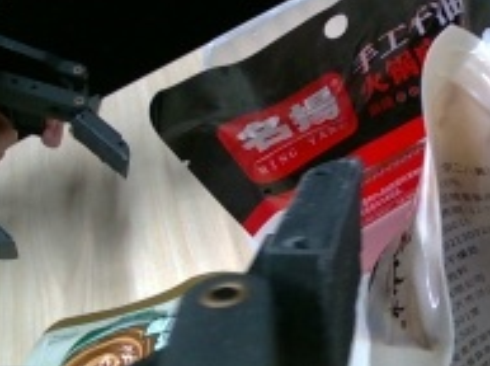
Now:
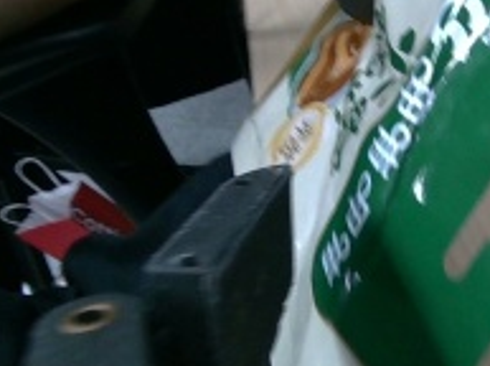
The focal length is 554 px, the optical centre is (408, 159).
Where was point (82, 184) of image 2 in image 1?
out of view
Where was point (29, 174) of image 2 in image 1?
out of view
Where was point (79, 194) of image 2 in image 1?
out of view
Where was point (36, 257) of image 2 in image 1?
out of view
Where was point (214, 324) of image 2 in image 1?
on the gripper
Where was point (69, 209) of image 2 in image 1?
out of view
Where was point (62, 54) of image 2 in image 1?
out of view
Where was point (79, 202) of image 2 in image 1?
out of view
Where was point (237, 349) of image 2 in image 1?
on the gripper
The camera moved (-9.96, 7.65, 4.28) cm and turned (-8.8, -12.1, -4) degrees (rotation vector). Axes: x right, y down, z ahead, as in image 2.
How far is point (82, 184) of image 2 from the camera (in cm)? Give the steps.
In image 1: out of view, so can't triangulate
Estimated depth: about 105.0 cm
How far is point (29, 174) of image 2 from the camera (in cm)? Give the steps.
In image 1: out of view, so can't triangulate
Estimated depth: about 108.7 cm
